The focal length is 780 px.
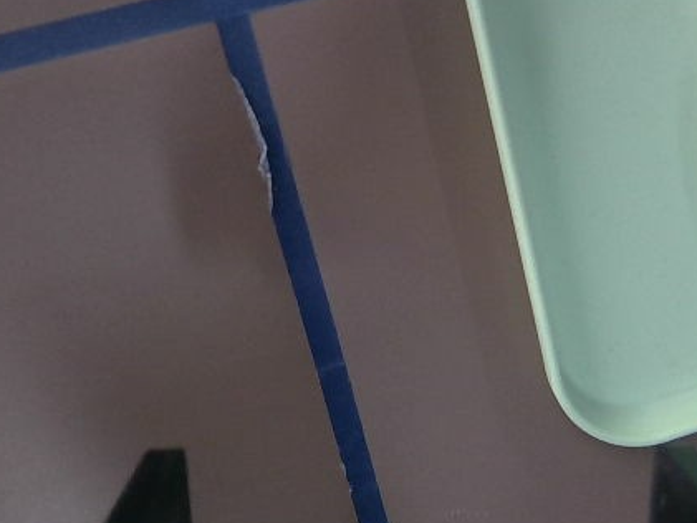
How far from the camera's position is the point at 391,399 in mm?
260

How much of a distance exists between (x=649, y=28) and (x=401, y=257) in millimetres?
107

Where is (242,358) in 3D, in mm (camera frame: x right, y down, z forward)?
(-34, 31, 250)

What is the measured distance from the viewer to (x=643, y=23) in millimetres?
245

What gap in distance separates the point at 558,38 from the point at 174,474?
0.180m

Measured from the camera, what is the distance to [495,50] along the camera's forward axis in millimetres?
240

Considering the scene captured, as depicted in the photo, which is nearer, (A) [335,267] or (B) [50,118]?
(B) [50,118]

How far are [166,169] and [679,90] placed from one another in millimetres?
166

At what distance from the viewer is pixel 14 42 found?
0.731 feet

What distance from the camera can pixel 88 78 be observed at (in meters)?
0.227

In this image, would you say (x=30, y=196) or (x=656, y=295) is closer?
(x=30, y=196)

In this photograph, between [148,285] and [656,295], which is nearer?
[148,285]

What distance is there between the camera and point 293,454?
25.9 centimetres

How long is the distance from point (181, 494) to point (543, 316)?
0.479 ft

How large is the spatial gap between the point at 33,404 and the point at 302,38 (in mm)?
140

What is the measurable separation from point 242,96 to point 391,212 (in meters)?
0.058

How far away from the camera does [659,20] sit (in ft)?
0.806

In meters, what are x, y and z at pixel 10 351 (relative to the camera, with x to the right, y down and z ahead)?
(-0.104, 0.028, 0.240)

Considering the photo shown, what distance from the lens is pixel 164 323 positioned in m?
0.244

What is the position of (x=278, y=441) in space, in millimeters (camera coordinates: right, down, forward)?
(-23, 60, 257)

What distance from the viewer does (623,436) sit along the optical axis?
261 millimetres
